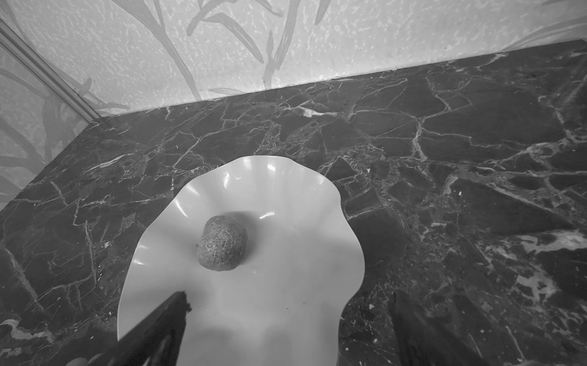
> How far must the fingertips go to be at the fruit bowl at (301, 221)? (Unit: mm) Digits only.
145
